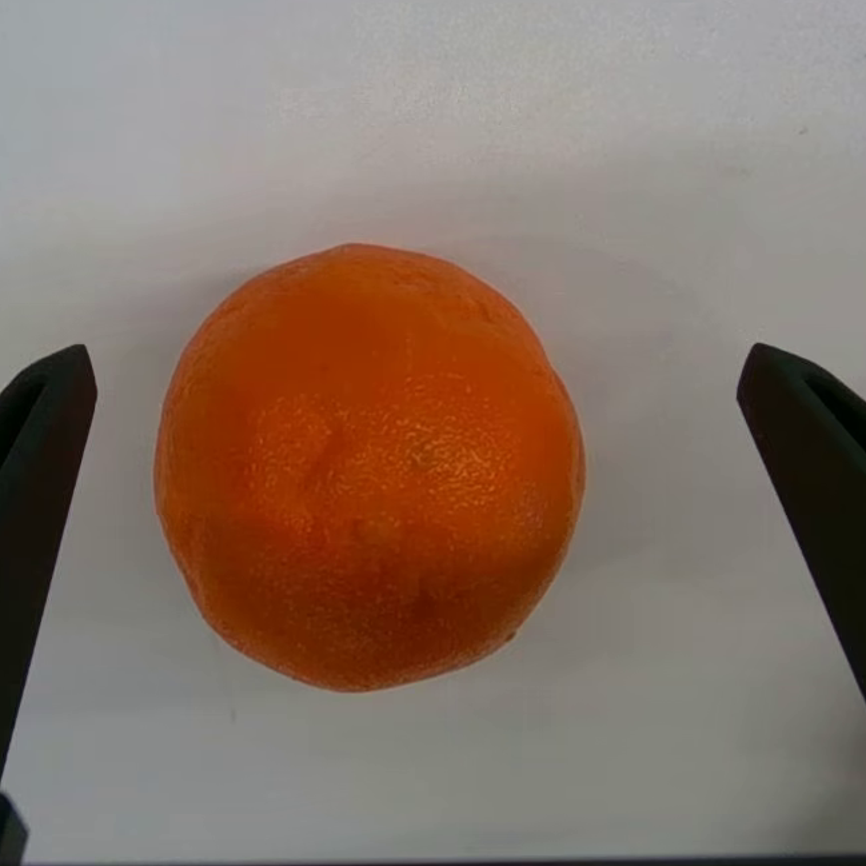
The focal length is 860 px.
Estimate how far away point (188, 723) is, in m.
0.21
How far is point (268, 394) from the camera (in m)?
0.12
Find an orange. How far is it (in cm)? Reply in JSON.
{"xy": [371, 439], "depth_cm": 11.8}
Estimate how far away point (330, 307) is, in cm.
12.4
